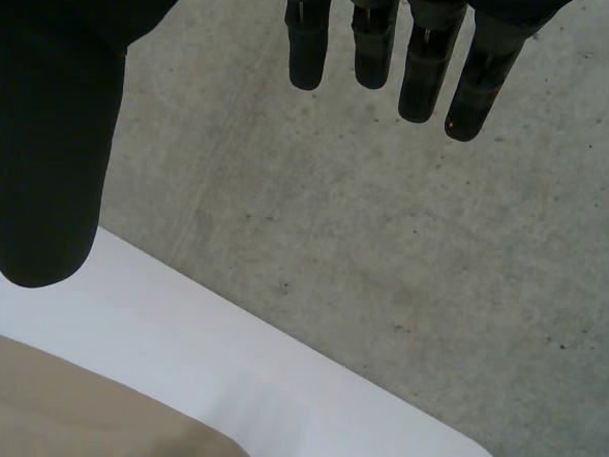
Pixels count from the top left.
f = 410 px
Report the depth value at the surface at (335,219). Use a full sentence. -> The surface at (335,219) is at a depth of 26.8 in.
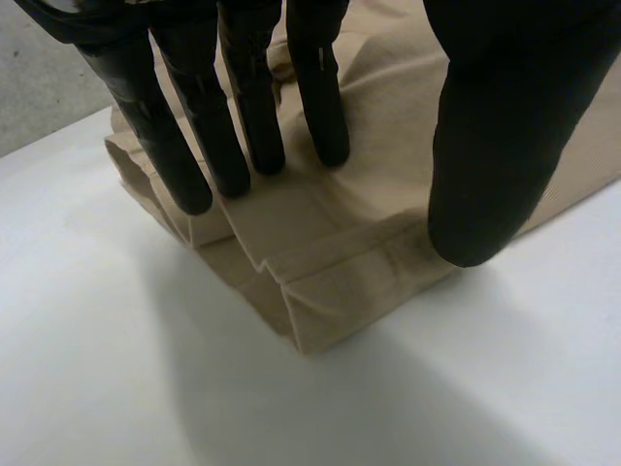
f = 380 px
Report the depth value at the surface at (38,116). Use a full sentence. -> The surface at (38,116) is at a depth of 20.4 in.
